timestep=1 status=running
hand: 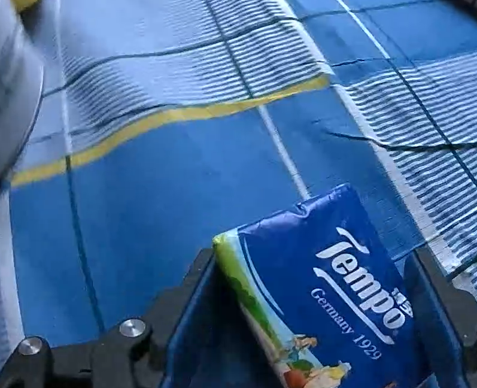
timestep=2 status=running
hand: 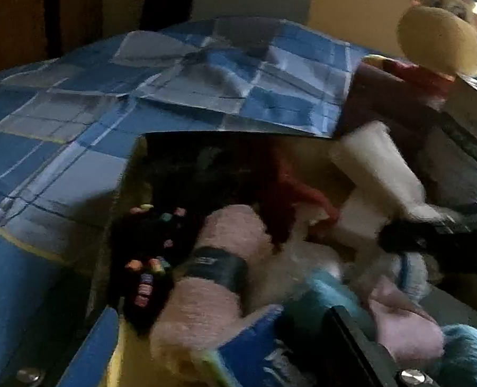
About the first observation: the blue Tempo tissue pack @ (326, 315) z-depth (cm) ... 9.9
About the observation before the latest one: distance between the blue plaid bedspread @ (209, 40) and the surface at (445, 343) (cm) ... 17.7
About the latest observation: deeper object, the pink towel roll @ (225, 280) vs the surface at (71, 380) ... pink towel roll @ (225, 280)
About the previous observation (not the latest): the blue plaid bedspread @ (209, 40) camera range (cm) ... 18.7
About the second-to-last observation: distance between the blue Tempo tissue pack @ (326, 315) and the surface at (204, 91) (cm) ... 11.8
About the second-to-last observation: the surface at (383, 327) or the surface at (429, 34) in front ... surface at (383, 327)
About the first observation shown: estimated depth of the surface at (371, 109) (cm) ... 16.5
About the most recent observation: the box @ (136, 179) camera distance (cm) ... 27.3
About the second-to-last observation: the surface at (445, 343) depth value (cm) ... 7.3
